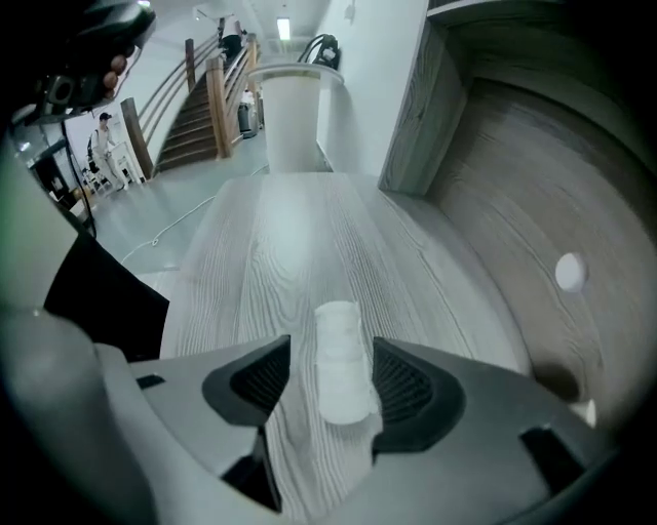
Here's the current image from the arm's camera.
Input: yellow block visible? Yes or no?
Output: No
